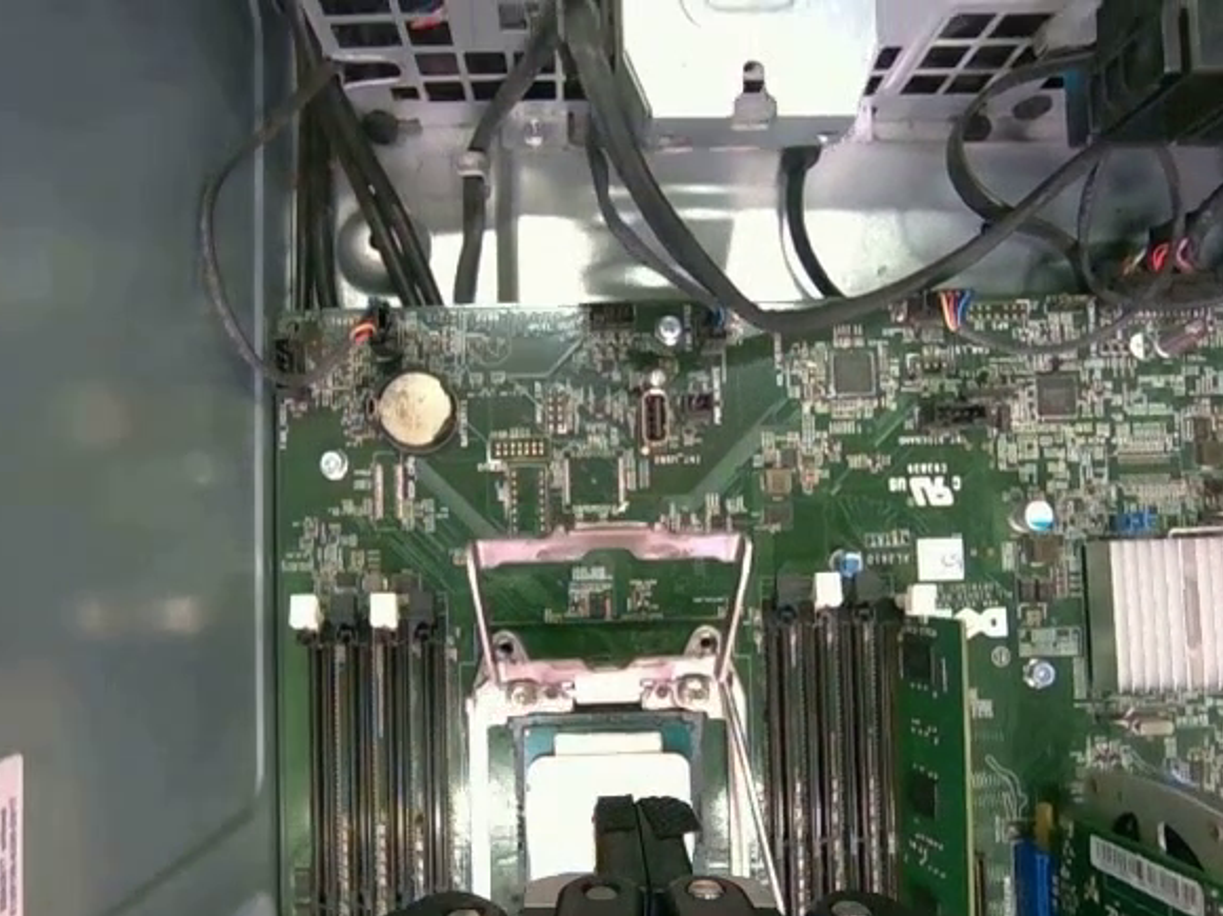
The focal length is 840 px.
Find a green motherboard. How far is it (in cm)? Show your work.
Location: (908, 485)
Edge pixels: (282, 631), (1088, 619)
Size in the image = sqrt((1088 - 282)^2 + (631 - 619)^2) = 806 px
Real size ≈ 22.5 cm
Distance = focal length * real size / size in the image = 840 * 22.5 / 806 = 23.4 cm
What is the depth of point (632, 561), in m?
0.232
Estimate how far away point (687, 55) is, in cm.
15.5
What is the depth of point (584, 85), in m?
0.168
